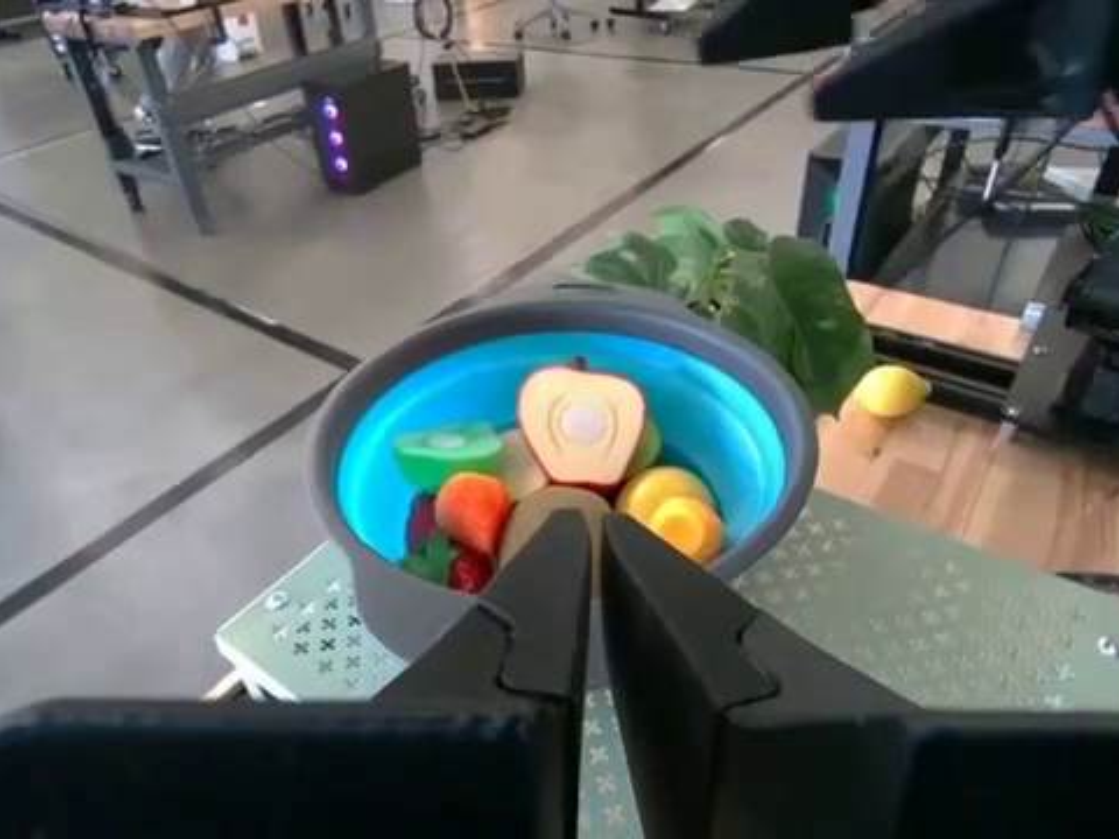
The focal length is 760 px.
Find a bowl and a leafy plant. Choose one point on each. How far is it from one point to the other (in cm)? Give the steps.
Bowl: at (726, 404), depth ≈ 33.8 cm
Leafy plant: at (761, 283), depth ≈ 41.8 cm
Gap across the image ≈ 8.1 cm
Depth gap = 41.8 - 33.8 = 8.0 cm
Distance = √(gap across the image² + depth gap²) = √(8.1² + 8.0²) = 11.4 cm
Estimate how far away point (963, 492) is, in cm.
56.8
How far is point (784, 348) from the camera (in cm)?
40.6
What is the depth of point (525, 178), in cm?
359.4
